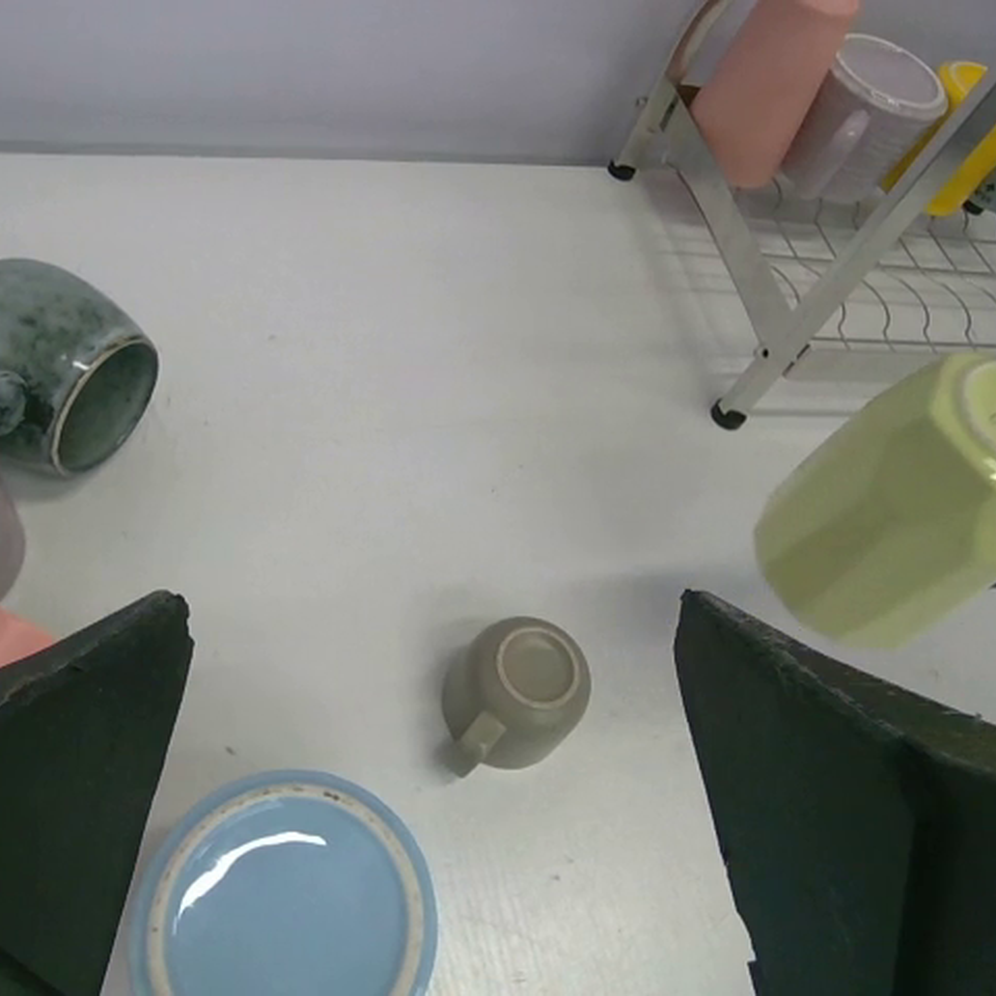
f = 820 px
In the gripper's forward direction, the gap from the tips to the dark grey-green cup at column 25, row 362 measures 7.6 inches.
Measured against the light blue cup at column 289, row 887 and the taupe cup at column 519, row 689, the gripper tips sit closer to the light blue cup.
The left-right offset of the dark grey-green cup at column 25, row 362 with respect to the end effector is 7.2 inches left.
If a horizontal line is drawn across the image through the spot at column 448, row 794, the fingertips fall above it.
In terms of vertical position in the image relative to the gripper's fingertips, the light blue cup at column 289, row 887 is further down.
